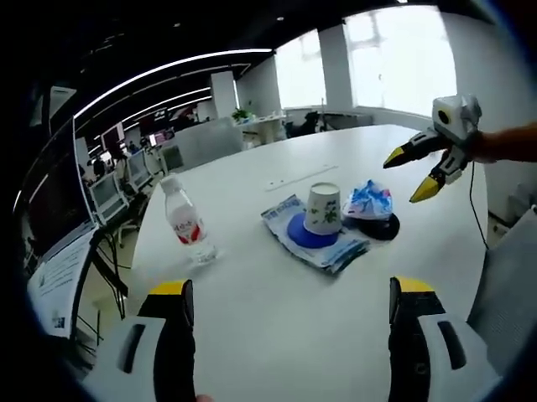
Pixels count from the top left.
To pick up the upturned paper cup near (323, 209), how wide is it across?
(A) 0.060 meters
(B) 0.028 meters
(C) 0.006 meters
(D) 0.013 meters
A
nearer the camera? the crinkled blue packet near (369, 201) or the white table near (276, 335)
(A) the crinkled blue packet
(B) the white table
B
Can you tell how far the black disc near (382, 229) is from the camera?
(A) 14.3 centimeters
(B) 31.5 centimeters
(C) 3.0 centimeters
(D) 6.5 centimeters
B
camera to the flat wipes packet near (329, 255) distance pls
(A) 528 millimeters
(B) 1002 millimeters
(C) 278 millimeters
C
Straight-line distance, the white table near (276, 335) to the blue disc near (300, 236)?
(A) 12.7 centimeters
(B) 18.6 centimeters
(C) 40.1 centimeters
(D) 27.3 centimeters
B
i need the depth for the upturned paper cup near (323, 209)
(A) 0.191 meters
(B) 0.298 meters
B
